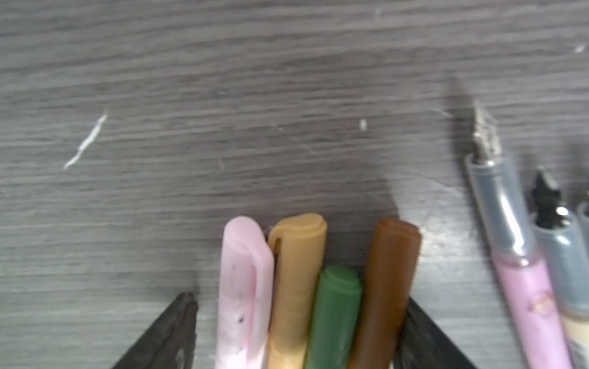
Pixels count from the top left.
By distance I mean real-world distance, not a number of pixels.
(1) Let me check the distance from point (137, 90) to point (491, 292).
Solution: 0.126 meters.
(2) Guess how far point (137, 90) is from the lens.
Solution: 0.078 meters.
(3) Tell me how far into the scene point (43, 119) sits, measured from the camera.
Solution: 0.082 meters.
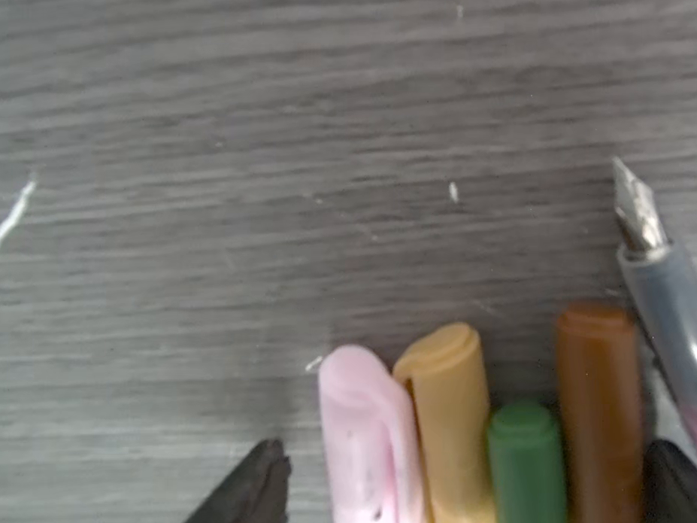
(4) Let me check the distance from point (373, 332) to point (513, 439).
Solution: 0.031 meters.
(5) Guess how far point (218, 469) is from the lens.
Solution: 0.122 meters.
(6) Tell me how far into the scene point (513, 439) sits, measured from the camera.
Solution: 0.083 meters.
